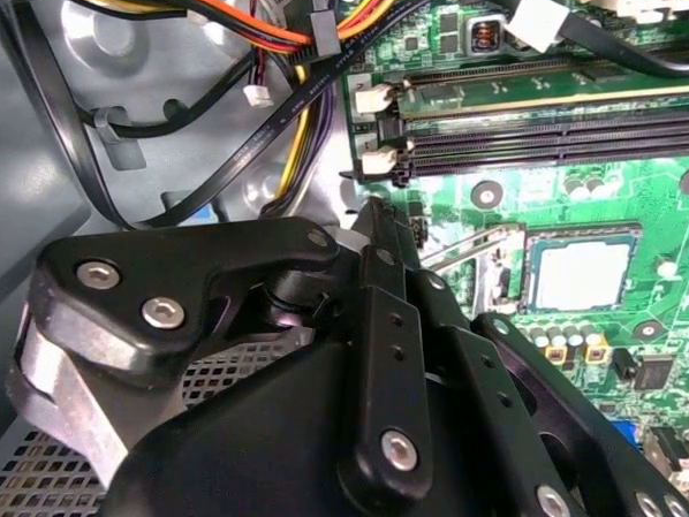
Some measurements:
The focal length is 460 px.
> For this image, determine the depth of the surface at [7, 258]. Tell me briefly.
5.7 in, roughly.
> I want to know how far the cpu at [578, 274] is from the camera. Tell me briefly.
About 7.2 in from the camera.
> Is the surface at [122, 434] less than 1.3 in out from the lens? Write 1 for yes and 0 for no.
0
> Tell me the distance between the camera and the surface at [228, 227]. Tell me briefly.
Roughly 3.9 in.
